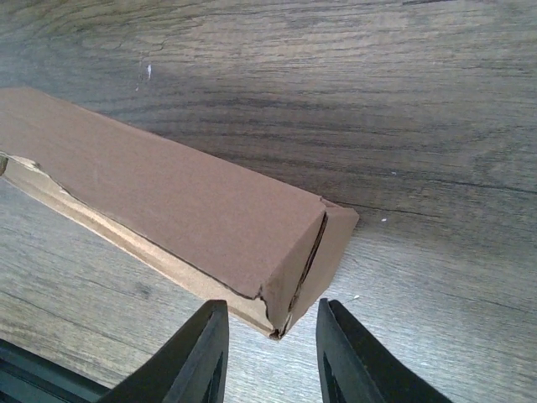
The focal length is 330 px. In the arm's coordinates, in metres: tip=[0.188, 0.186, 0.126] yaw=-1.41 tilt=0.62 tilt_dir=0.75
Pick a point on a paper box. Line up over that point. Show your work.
Paper box: at (252, 241)
Spot straight below the gripper: (283, 311)
Offset right in the picture ~ -0.004 m
Offset up in the picture ~ 0.023 m
Picture right, in the arm's axes = (cos(yaw), sin(yaw)) = (cos(-1.41), sin(-1.41)) = (0.160, -0.987)
Picture up, in the arm's axes = (-sin(yaw), cos(yaw)) = (0.987, 0.160)
Move = offset right * picture right + offset up * picture up = -0.004 * (0.160, -0.987) + 0.023 * (0.987, 0.160) = (0.022, 0.008) m
Target = tip + move = (0.188, 0.186) + (0.022, 0.008) = (0.210, 0.194) m
Distance to move = sqrt(0.022**2 + 0.008**2) = 0.023 m
Already lined up (within 0.02 m)? 0.023 >= 0.02, so no
